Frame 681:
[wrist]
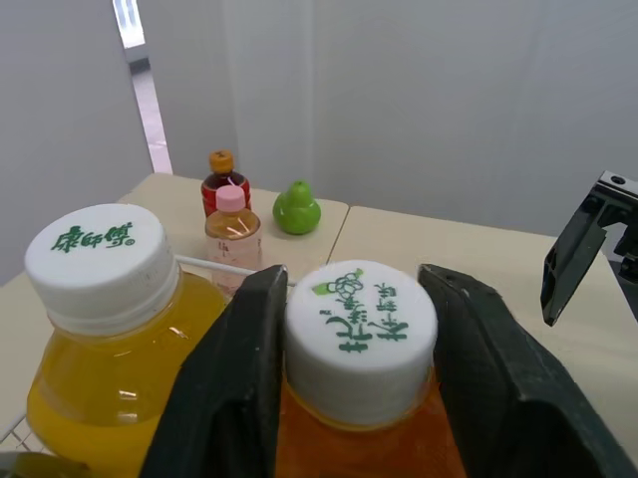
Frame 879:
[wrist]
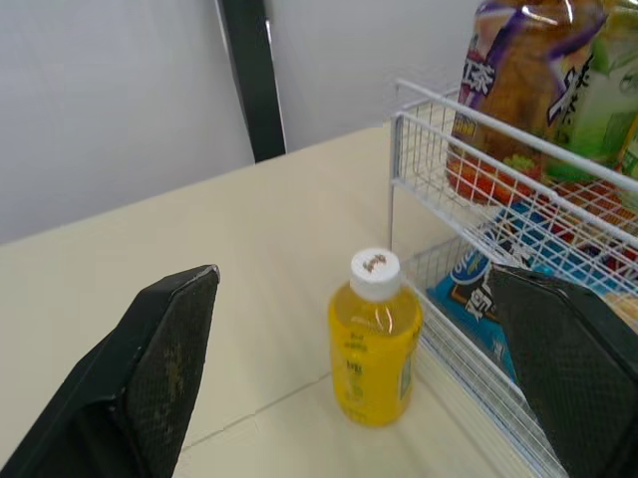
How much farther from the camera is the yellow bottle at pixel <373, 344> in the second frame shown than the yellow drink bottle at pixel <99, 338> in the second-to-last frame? 14.9 cm
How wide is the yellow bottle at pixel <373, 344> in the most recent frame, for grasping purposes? 5.6 cm
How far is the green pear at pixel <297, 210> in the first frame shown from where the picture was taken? 56.3 cm
